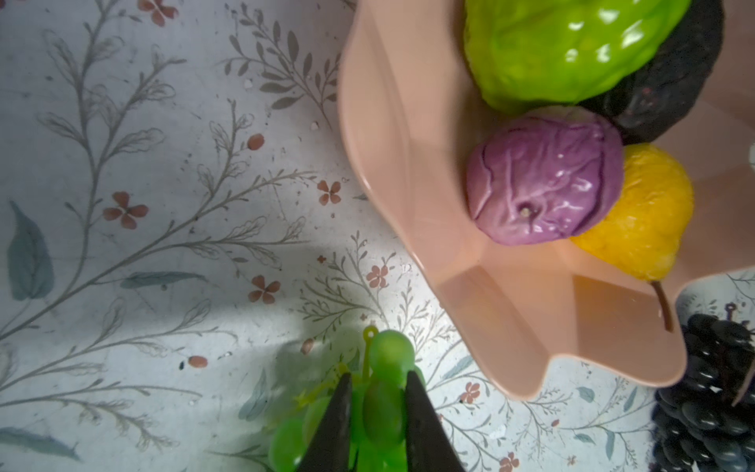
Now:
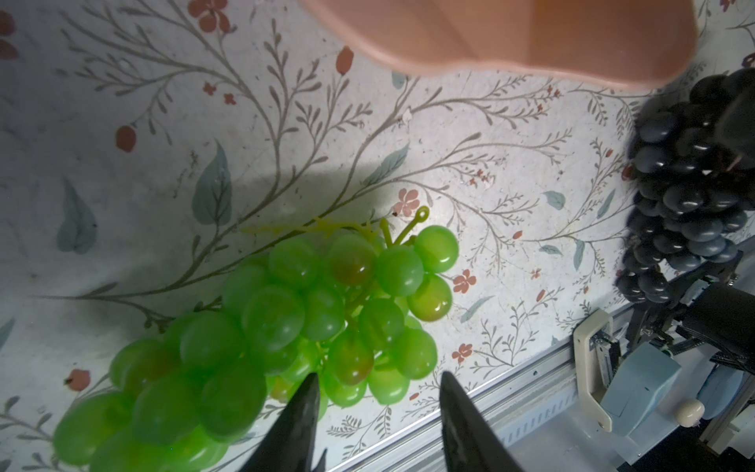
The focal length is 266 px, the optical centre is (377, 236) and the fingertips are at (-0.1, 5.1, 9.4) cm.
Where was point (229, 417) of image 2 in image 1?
out of view
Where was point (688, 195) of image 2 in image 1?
[704, 414]
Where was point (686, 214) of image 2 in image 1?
[707, 431]
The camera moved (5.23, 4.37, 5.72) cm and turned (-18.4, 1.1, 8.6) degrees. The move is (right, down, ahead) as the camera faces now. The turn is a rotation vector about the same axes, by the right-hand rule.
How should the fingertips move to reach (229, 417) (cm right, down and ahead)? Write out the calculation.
Same point in image 1: out of view, so can't triangulate
Estimated depth ≈ 7.5 cm
Right of the camera ≈ -4.2 cm
Down from the camera ≈ 4.8 cm
Offset = (right, down, depth) - fingertips = (-4.2, 4.8, 7.5) - (-0.1, 5.1, 9.4) = (-4.1, -0.3, -1.9) cm
Between the fingers? maybe
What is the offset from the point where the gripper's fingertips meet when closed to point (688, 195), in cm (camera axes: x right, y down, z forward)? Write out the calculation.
Same point in image 1: (704, 414)
Lens distortion: small, but non-square pixels can throw off triangulation
Estimated depth ≈ 17.2 cm
Right of the camera ≈ 20.2 cm
Down from the camera ≈ -2.5 cm
Offset = (right, down, depth) - fingertips = (20.2, -2.5, 17.2) - (-0.1, 5.1, 9.4) = (20.3, -7.6, 7.8) cm
Between the fingers? no
